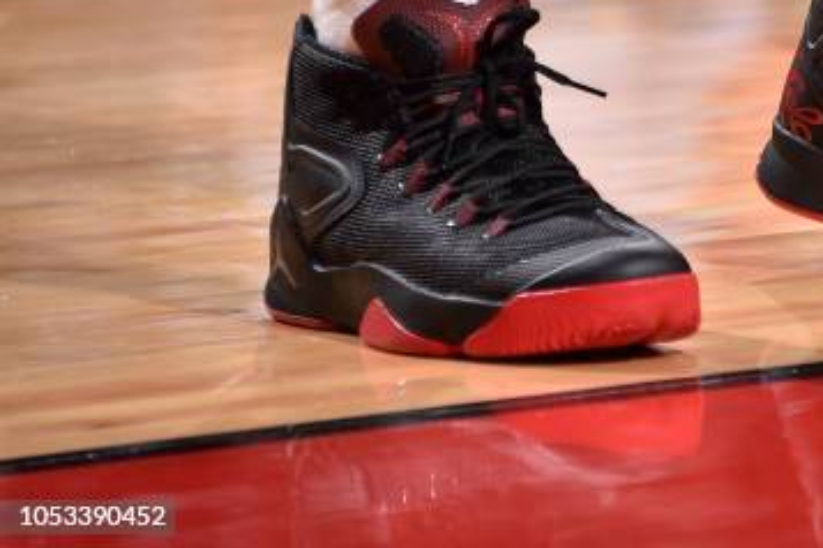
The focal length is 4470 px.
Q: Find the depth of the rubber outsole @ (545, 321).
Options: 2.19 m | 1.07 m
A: 2.19 m
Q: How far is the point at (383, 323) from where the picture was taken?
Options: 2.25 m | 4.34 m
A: 2.25 m
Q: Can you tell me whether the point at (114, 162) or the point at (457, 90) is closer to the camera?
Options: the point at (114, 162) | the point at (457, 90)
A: the point at (457, 90)
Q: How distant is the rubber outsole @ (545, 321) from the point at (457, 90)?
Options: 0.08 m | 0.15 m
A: 0.15 m
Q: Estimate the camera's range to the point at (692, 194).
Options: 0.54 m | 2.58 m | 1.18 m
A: 2.58 m
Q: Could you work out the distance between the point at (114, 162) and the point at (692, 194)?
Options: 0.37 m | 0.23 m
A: 0.37 m
